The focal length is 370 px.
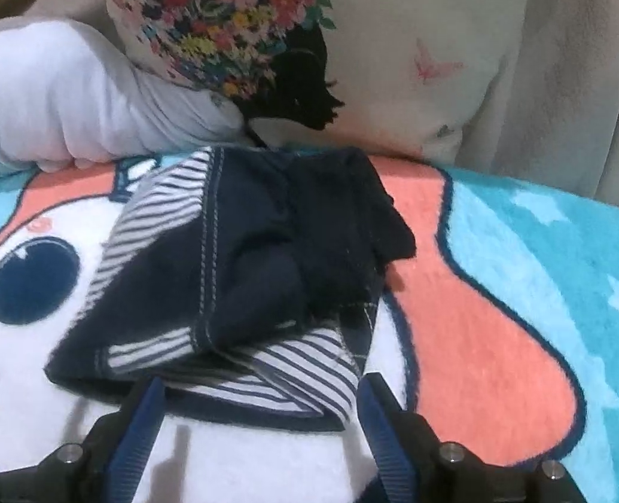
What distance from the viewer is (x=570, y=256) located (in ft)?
0.72

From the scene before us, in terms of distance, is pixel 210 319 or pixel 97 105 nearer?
pixel 210 319

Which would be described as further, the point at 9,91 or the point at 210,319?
the point at 9,91

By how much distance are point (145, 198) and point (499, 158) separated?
0.29m

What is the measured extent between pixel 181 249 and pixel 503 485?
0.480 ft

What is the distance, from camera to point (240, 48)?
0.22m

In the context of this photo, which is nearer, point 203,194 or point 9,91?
point 203,194

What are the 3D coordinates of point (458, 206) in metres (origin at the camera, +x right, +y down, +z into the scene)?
(0.109, -0.034, 0.252)

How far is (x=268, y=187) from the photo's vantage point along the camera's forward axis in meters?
0.17

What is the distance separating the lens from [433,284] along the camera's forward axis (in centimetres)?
20.1

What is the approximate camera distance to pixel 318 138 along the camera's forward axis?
11.25 inches

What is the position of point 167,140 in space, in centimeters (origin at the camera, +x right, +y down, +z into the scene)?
(-12.1, -9.9, 29.3)

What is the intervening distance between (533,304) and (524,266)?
0.03 m

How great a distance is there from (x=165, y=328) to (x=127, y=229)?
2.45 inches

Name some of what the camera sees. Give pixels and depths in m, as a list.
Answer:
- soft pale-blue plush cushion [37,100]: 0.235 m
- pants [265,263]: 0.151 m

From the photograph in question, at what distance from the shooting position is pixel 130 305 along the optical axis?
14.0 centimetres

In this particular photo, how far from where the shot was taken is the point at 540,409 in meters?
0.14

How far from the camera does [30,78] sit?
0.730ft
